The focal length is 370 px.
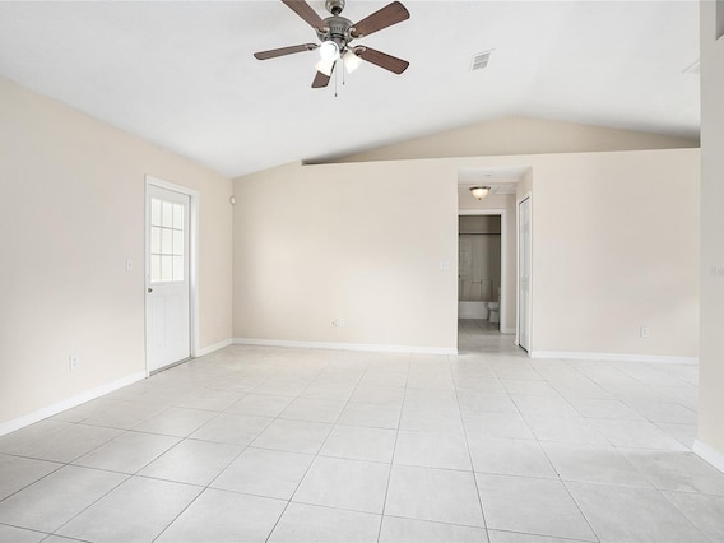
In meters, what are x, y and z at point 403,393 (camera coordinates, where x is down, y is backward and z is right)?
(1.17, -3.55, 0.39)

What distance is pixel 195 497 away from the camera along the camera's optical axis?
6.11 feet

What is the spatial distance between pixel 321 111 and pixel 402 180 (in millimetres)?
1620

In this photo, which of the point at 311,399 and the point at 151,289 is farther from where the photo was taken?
the point at 151,289

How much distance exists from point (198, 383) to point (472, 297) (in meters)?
6.86

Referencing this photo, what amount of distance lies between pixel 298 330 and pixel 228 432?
9.33 ft

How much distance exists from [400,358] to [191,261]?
3.02 metres

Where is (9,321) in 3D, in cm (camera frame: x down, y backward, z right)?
(36, -252, -252)

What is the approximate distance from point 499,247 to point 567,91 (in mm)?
4768

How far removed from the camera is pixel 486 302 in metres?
8.71

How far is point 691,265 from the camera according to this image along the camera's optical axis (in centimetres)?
472

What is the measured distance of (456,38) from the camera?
3.15 meters

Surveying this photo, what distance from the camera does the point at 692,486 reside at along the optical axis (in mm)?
2065

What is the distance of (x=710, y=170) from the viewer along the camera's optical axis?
7.66 feet

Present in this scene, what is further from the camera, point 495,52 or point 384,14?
point 495,52

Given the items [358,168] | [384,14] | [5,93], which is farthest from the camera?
[358,168]

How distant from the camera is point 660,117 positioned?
4.71 m

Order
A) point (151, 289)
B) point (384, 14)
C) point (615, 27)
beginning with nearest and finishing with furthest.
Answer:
point (384, 14), point (615, 27), point (151, 289)

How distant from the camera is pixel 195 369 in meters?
4.23

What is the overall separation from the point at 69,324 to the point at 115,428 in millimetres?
1012

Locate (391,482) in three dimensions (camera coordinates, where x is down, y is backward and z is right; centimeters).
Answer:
(117, -205, 16)

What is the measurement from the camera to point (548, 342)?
4946mm

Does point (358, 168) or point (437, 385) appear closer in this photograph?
point (437, 385)
